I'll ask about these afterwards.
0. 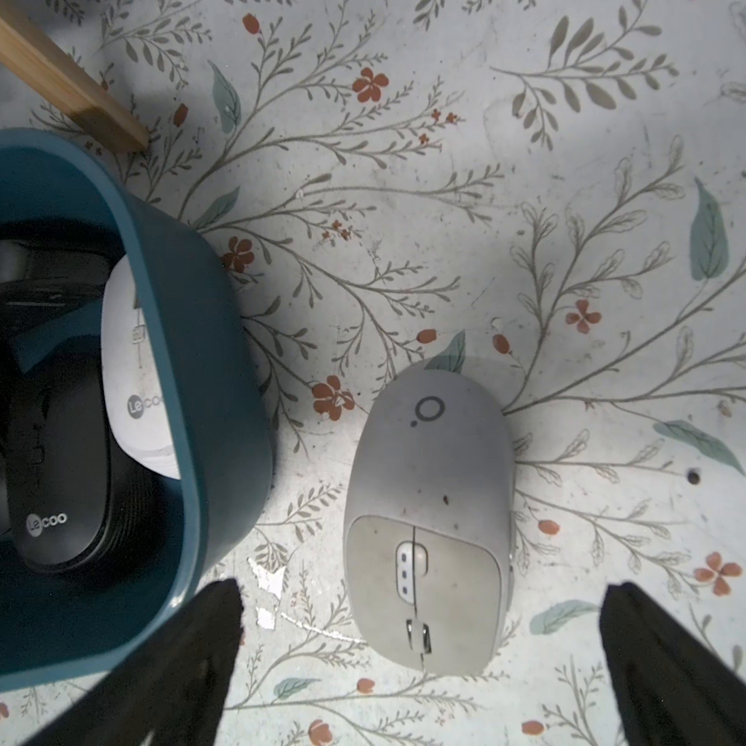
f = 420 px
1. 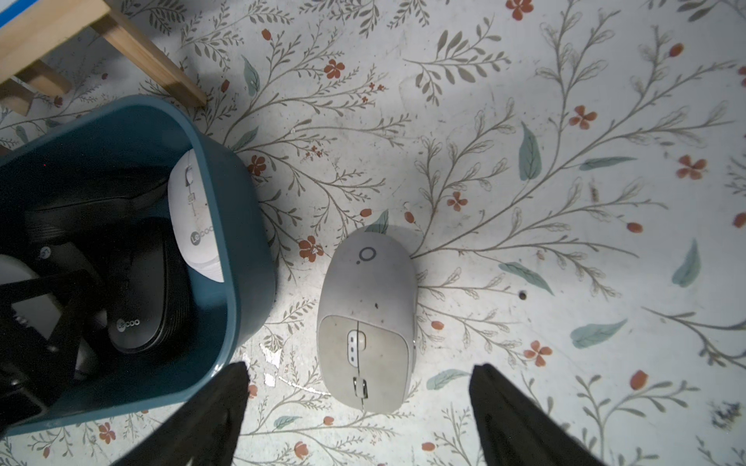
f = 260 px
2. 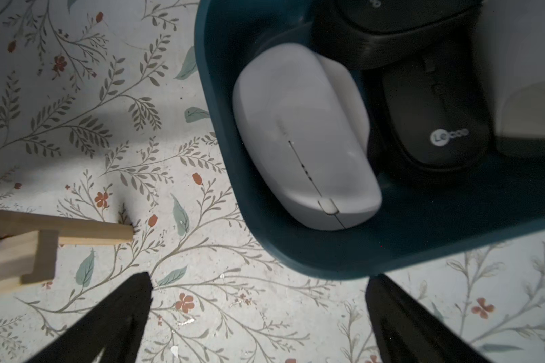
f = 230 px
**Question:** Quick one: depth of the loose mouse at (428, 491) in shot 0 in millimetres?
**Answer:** 141 mm

